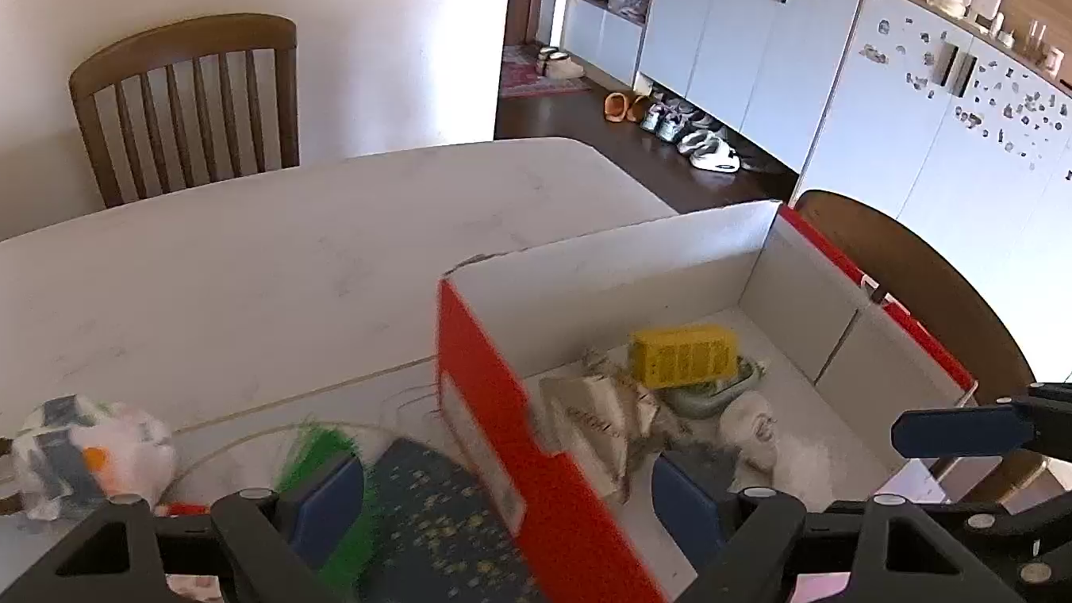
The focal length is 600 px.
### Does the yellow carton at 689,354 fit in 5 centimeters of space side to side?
yep

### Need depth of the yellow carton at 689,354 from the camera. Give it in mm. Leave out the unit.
369

